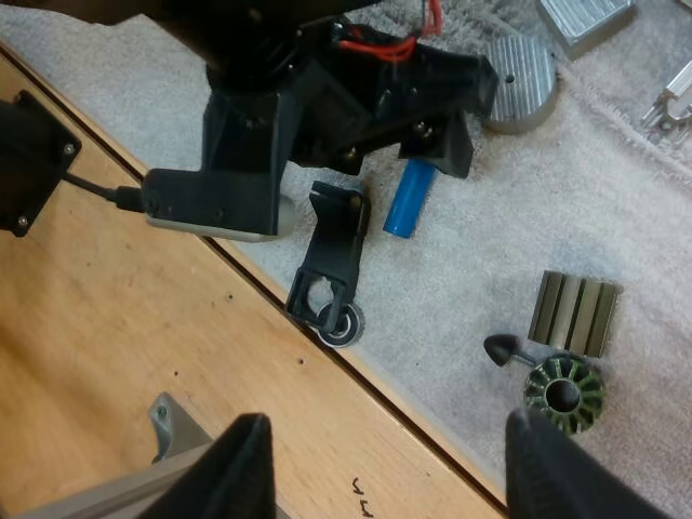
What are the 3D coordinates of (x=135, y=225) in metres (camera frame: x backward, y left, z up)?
(-0.493, 0.163, 0.033)

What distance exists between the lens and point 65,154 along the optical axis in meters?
0.52

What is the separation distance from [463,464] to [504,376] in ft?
0.20

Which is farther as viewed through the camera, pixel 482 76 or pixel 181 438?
pixel 181 438

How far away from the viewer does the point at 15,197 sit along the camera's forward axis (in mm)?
506

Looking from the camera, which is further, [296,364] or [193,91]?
[193,91]

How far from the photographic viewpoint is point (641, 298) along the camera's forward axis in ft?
1.22

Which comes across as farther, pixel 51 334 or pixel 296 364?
pixel 51 334

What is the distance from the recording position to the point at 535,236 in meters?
0.39

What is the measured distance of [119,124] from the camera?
50.3cm

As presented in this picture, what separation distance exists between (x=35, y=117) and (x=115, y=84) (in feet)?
0.23

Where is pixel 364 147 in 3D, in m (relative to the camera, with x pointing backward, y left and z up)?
(-0.327, -0.005, 0.061)

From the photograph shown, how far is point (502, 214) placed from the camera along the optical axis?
15.81 inches

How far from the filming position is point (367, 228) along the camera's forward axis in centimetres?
43.0

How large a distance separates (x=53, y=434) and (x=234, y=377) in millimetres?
164

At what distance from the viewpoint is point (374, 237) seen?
0.43 meters
